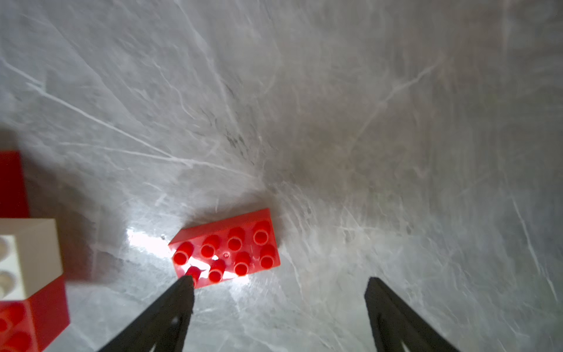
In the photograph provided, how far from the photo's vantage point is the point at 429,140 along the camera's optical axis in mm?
146

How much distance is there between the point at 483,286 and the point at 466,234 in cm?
5.4

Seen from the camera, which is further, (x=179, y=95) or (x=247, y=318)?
(x=247, y=318)

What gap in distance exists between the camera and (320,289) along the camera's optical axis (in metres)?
0.16

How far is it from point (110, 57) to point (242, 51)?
0.252 ft

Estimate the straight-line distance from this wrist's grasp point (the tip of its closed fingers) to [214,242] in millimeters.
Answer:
48

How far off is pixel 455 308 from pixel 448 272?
3.7 cm

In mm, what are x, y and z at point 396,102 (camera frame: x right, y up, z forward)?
(82, 47, 138)

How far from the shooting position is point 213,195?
0.445 feet

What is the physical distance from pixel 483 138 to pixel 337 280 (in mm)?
152

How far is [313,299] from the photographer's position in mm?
158

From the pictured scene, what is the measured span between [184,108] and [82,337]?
0.562 ft

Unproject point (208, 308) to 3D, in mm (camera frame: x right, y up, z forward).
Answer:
(-54, -94, 149)

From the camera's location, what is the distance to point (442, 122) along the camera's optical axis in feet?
0.47

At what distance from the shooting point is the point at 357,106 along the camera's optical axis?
0.14m

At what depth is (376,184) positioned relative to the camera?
14.7 cm

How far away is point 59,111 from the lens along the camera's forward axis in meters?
0.12

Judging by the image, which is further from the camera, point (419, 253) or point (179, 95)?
point (419, 253)

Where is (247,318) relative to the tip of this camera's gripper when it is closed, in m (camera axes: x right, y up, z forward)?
(-0.026, -0.054, 0.059)

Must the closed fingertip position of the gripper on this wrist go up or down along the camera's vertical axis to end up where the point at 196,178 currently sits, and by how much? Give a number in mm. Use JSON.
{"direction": "up", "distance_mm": 49}

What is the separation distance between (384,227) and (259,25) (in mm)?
158

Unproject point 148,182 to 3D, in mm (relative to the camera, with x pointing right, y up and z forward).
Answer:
(-86, -5, 130)

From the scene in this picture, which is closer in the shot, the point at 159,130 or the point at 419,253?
the point at 159,130

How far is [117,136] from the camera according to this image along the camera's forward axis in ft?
0.40

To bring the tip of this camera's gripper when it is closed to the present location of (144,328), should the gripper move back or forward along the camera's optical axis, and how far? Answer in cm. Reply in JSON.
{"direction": "back", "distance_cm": 3.0}
